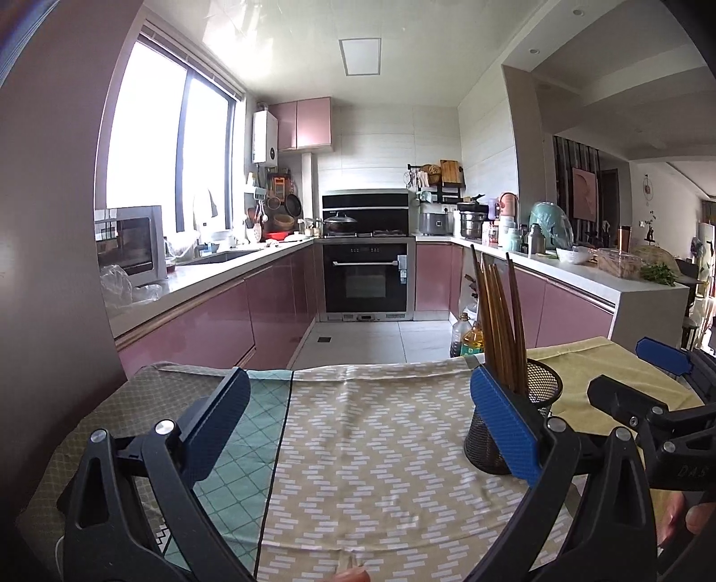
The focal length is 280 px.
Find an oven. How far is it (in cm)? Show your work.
Pixel: (369, 276)
Opposite edges: (322, 278), (414, 278)
Span in pixels = 414 − 322 = 92 px
True span ≈ 82.7 cm
Depth = focal length × true span / span in pixels = 280 × 82.7 / 92 = 251.7 cm
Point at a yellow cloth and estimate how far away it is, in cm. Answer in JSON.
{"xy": [577, 362], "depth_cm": 36.6}
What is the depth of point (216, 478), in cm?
20.3
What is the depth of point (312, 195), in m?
2.787
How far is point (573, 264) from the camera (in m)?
0.909
